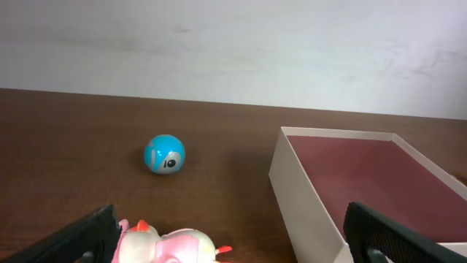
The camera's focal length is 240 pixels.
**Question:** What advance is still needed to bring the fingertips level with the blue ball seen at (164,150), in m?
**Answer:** 0.216 m

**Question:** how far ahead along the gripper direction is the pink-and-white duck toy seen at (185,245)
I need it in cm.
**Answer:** 7.4 cm

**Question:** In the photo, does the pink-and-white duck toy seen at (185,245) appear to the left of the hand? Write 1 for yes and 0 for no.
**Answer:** 1

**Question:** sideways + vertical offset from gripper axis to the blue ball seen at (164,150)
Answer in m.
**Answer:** 0.098 m to the left / 0.097 m down

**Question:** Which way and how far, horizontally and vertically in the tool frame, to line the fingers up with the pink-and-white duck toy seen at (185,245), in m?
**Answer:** 0.043 m to the left / 0.112 m down

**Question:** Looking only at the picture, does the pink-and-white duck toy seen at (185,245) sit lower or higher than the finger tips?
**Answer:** lower

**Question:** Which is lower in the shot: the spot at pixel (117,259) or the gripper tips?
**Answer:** the spot at pixel (117,259)

